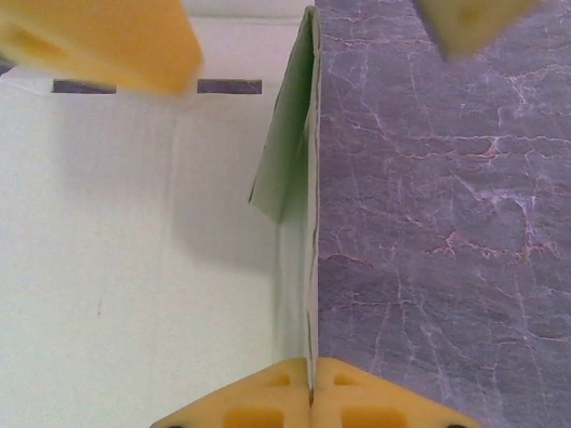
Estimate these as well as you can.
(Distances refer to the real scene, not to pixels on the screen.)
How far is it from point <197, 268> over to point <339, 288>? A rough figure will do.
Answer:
I get 5 centimeters.
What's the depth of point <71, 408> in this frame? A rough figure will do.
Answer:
It's about 13 centimeters away.
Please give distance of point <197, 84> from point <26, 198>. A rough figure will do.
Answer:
About 8 centimeters apart.
